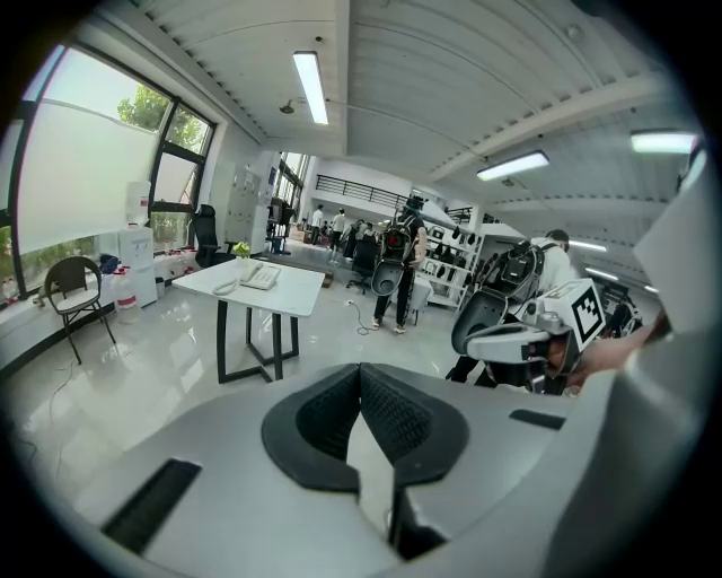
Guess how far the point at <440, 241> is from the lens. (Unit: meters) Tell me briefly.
3.22 m or so.
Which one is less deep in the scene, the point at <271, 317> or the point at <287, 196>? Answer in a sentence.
Pretty sure it's the point at <271, 317>.
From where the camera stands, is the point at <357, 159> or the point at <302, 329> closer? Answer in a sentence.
The point at <302, 329> is nearer the lens.
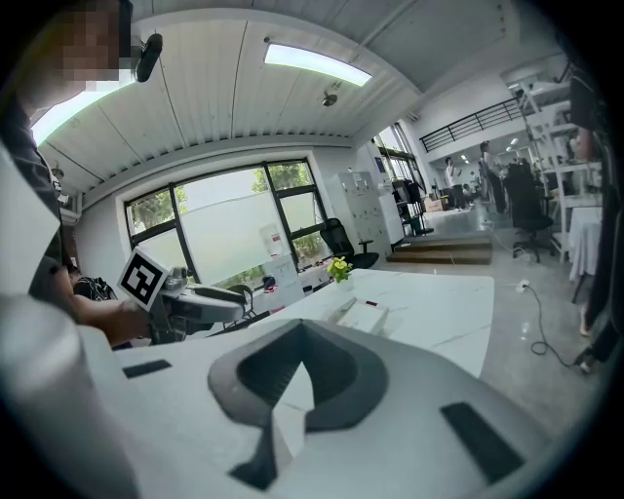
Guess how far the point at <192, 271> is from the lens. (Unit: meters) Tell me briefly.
1.96 m or so.
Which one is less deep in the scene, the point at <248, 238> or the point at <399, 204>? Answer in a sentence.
Pretty sure it's the point at <248, 238>.
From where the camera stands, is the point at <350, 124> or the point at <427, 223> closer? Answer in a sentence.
The point at <350, 124> is nearer the lens.
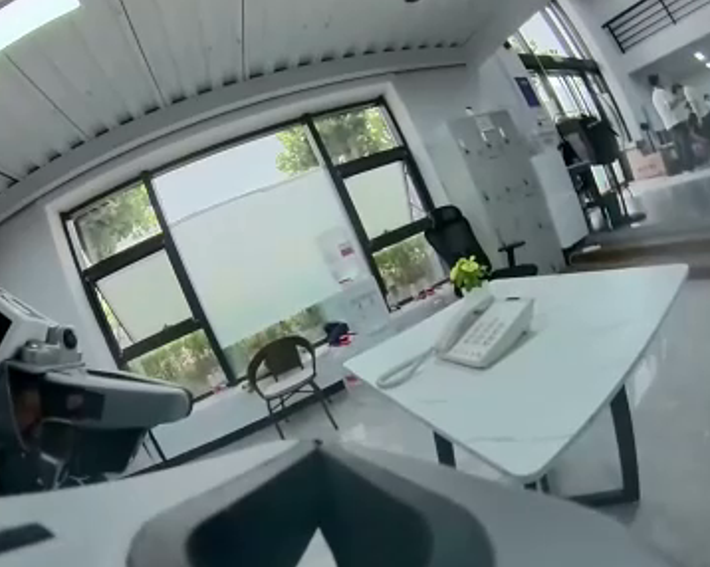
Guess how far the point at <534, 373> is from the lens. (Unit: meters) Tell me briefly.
0.47 m or so.
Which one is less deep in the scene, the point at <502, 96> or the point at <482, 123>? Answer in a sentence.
Pretty sure it's the point at <482, 123>.
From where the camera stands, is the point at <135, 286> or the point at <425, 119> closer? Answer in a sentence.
The point at <135, 286> is nearer the lens.
